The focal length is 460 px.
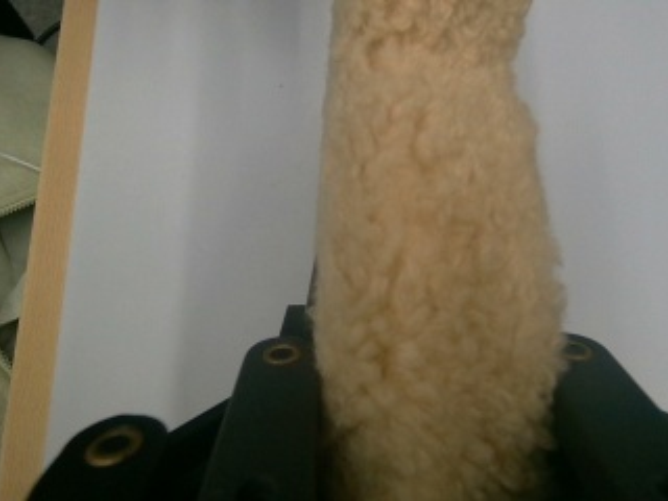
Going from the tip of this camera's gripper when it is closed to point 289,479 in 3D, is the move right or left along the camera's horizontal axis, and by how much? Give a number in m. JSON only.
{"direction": "left", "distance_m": 0.020}

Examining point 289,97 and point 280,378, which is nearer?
point 280,378

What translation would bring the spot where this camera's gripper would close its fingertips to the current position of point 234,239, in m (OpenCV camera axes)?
(-0.069, -0.013, 0.142)

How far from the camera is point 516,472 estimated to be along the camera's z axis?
0.07 m

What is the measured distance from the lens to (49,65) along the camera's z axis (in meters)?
0.37

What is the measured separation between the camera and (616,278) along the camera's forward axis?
243mm

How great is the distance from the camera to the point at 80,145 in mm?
270

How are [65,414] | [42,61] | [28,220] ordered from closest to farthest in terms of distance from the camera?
1. [65,414]
2. [28,220]
3. [42,61]

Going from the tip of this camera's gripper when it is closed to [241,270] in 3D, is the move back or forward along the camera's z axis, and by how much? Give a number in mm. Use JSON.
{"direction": "forward", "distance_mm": 139}

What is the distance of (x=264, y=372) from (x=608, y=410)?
0.167 ft

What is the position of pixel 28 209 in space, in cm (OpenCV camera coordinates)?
(-20.5, -2.7, 31.4)

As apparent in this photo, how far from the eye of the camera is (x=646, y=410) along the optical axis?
6.0 centimetres

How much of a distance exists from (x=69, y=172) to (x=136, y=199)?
4.7cm

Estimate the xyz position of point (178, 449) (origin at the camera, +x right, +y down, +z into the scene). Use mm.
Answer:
(-23, 29, 68)

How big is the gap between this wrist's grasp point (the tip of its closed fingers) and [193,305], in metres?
0.17

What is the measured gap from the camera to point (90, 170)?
0.26m

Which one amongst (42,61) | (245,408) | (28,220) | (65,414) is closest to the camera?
(245,408)

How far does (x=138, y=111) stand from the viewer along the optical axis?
0.877 feet

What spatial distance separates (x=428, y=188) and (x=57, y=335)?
0.25 meters

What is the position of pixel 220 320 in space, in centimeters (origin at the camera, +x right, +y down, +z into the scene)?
(-6.1, 3.8, 24.7)

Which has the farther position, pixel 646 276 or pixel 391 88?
pixel 646 276

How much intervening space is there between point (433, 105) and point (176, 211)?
0.693 feet

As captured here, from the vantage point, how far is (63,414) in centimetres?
24.3

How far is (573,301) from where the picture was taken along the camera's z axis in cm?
24.3

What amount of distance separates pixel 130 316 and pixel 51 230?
0.07 meters
